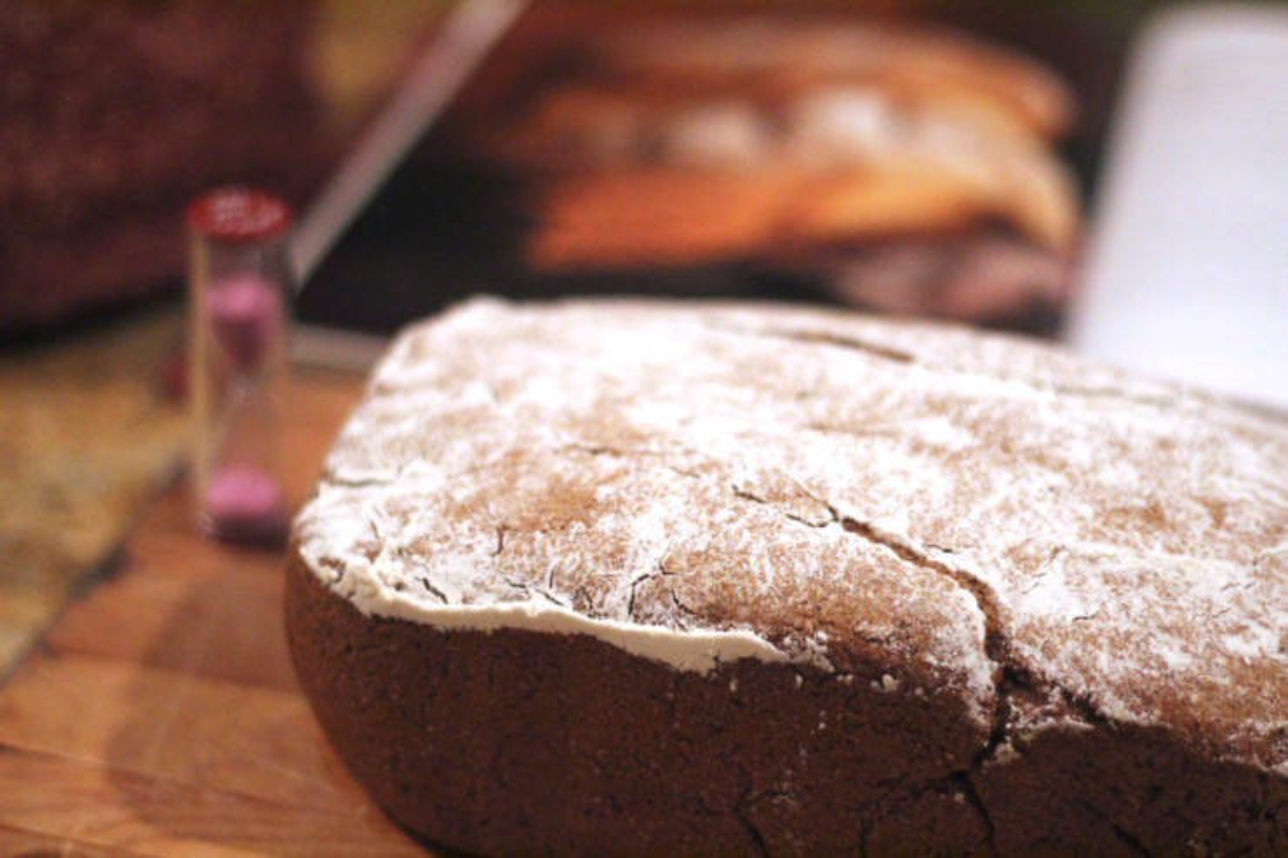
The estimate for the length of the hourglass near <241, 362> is 8.4cm.
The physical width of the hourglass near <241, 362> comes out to 2.2cm.
